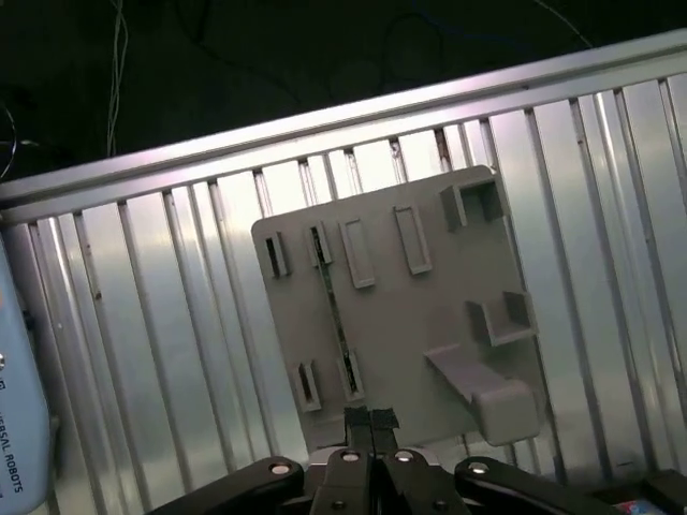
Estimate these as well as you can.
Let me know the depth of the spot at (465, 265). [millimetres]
356 mm

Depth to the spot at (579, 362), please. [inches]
14.3 in

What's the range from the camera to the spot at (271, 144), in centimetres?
36.5 cm

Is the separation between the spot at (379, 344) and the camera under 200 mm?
No

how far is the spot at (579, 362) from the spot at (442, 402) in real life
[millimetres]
124 mm

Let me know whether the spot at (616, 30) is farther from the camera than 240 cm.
No

